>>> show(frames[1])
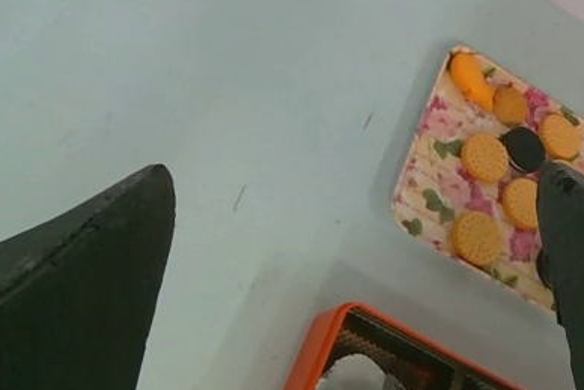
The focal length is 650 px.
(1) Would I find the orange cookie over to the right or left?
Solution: right
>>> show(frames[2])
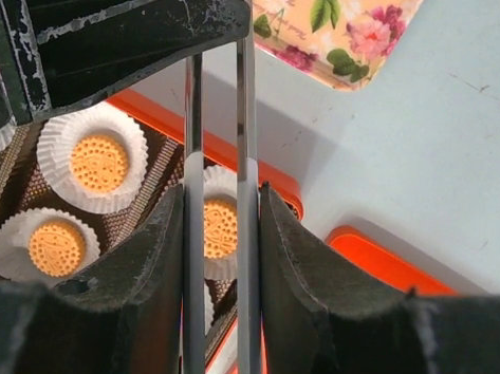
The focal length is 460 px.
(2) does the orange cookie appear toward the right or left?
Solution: left
